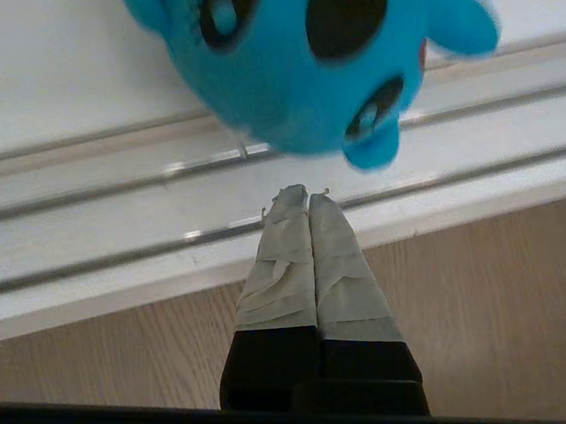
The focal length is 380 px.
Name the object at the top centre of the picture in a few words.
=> a blue toy with dark spots
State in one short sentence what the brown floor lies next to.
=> The brown floor lies next to a white strip with metallic-looking rails.
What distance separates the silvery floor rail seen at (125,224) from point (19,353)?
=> Best guess: 141 millimeters.
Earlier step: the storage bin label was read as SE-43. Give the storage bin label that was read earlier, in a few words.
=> SE-43
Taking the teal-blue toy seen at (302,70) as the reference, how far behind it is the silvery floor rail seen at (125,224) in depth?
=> 71 millimeters, approximately.
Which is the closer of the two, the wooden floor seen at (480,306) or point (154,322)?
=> Closer: point (154,322)
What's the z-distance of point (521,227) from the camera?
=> Looks like 329 millimeters.
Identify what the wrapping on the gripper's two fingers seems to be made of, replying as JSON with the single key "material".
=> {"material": "tape"}
